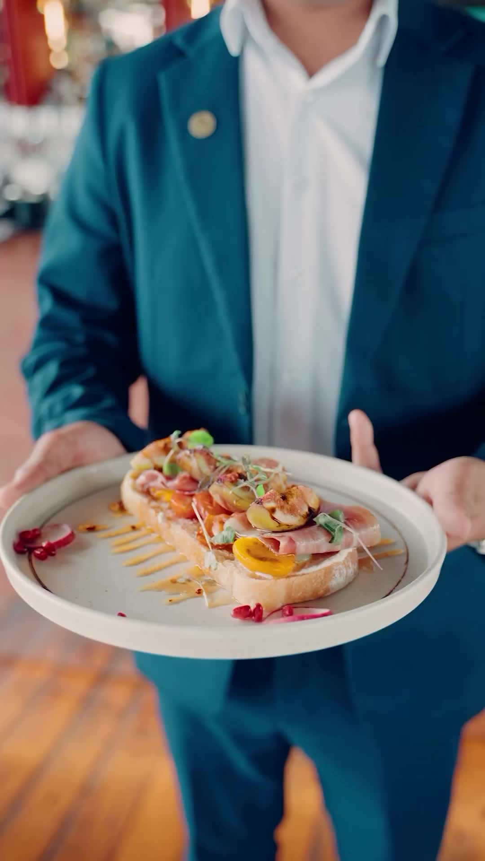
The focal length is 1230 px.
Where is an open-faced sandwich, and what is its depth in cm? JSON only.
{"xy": [246, 522], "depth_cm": 75.2}
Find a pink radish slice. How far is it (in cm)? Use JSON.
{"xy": [300, 617], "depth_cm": 68.4}
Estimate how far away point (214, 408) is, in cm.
89.1
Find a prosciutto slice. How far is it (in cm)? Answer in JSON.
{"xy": [314, 532], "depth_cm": 73.7}
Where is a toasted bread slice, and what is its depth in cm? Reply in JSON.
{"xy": [231, 567], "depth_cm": 72.3}
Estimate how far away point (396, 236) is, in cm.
82.3
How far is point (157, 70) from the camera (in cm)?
87.2
